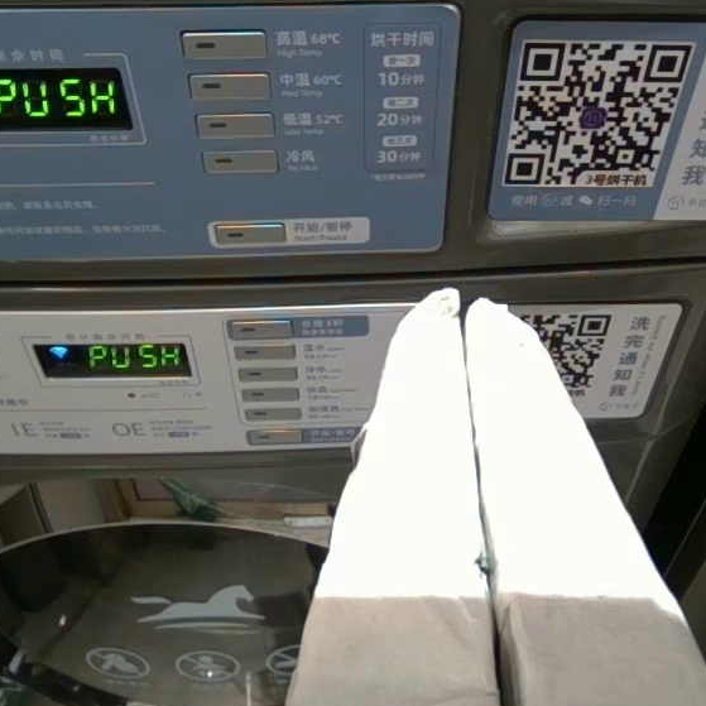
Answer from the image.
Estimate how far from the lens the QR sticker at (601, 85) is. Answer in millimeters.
Approx. 300 mm.
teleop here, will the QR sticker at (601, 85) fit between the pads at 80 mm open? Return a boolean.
True
